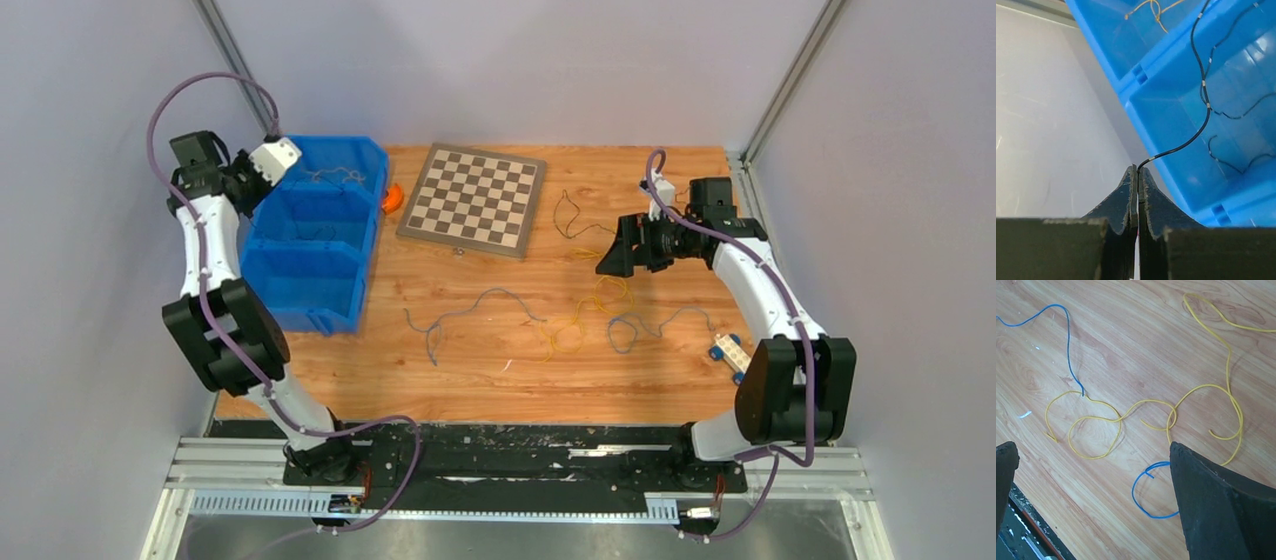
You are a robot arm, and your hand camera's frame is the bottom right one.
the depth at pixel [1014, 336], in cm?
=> 37.6 cm.
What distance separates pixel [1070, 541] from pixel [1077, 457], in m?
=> 0.130 m.
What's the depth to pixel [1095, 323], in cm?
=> 31.9 cm.
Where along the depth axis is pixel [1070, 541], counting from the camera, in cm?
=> 36.0 cm.
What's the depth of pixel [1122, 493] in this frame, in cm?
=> 32.1 cm.
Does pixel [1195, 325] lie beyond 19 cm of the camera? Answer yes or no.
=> Yes.
